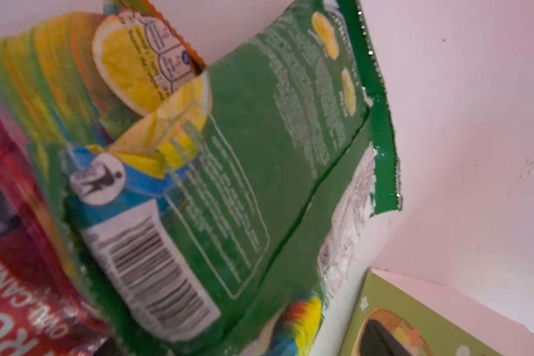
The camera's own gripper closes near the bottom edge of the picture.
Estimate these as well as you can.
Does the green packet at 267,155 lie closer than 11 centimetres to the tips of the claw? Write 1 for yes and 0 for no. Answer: 1
